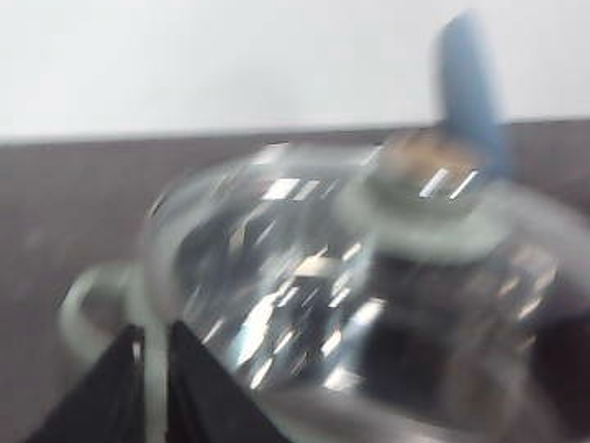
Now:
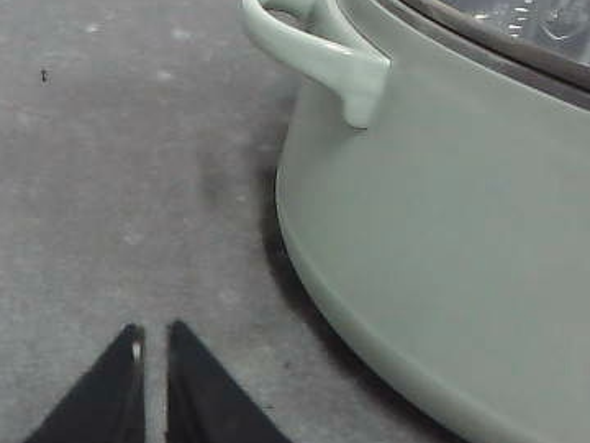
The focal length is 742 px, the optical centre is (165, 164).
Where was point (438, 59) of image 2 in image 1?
hidden
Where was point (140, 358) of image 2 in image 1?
on the gripper
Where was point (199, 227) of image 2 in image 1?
out of view
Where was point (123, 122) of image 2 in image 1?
out of view
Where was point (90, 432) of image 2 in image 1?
on the gripper
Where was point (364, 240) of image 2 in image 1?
out of view
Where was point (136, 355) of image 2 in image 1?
on the gripper
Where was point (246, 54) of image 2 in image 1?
[93, 252]
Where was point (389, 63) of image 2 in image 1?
hidden
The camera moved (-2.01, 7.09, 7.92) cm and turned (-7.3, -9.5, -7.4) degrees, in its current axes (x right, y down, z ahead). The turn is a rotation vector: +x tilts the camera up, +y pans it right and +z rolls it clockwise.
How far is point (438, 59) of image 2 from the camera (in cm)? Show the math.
Same point in image 1: hidden, so can't triangulate
Estimated depth ≈ 21.1 cm
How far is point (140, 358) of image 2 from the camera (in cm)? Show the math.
Same point in image 1: it moves with the camera, so can't triangulate
Estimated depth ≈ 11.1 cm
